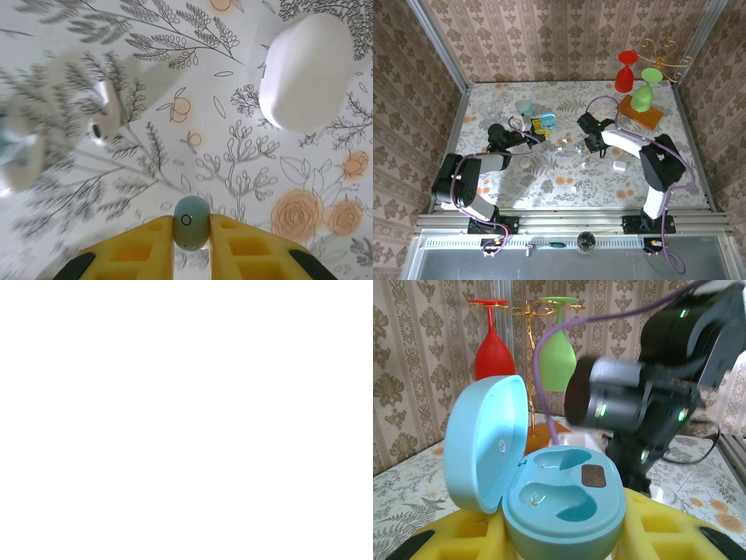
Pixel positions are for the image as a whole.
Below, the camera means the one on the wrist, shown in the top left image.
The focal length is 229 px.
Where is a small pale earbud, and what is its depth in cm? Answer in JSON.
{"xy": [191, 222], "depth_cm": 8.6}
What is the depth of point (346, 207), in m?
0.161
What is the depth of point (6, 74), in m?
0.105
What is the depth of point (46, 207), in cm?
11.8
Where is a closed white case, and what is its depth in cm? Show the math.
Location: (306, 70)
Opposite edges: (287, 129), (327, 14)
Size in the image = √((327 - 287)² + (129 - 14)²) = 122 px
Real size ≈ 5.8 cm
Depth = focal length × real size / size in the image = 229 × 5.8 / 122 = 10.9 cm
